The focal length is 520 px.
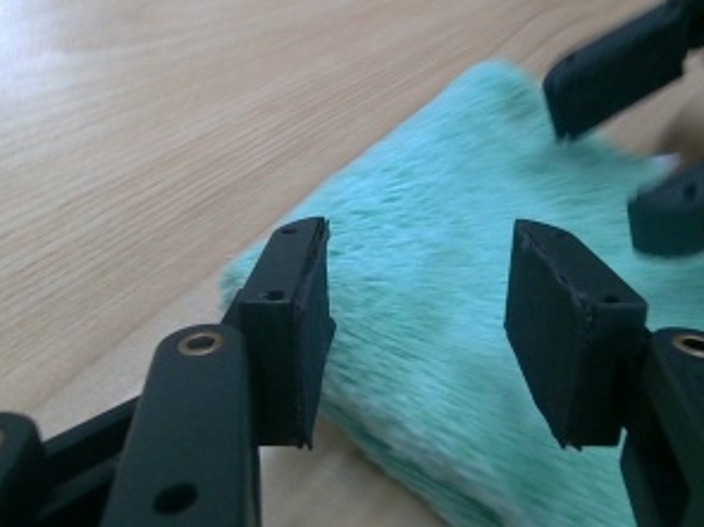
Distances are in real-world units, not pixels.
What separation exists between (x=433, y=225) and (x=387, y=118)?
0.192 ft

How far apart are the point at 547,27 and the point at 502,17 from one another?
0.073 ft

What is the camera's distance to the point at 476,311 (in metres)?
0.13

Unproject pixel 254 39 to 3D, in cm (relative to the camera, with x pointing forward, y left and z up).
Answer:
(20.2, 3.7, 8.6)

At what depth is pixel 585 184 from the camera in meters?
0.17

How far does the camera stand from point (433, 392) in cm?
11.8

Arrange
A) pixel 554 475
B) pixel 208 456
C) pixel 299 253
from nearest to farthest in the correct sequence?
pixel 208 456 → pixel 299 253 → pixel 554 475

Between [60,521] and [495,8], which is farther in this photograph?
[495,8]

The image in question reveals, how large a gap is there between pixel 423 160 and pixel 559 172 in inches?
1.88

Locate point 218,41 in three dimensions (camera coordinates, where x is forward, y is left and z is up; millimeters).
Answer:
(198, 50, 83)

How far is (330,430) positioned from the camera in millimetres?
126

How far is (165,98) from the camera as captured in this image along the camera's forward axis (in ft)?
0.59

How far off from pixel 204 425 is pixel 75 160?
131 mm

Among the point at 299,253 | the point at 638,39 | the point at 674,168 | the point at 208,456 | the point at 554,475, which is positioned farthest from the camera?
the point at 674,168

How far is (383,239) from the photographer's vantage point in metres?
0.14

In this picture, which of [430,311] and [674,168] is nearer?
[430,311]

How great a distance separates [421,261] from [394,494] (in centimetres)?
5.8

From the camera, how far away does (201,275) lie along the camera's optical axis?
0.14 m

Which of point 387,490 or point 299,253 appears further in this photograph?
point 387,490

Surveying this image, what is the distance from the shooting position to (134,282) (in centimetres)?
14.1

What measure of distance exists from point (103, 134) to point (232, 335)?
0.12m

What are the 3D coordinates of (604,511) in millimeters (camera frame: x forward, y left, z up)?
(105, -53, -52)

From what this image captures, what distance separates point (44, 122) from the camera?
6.54 inches
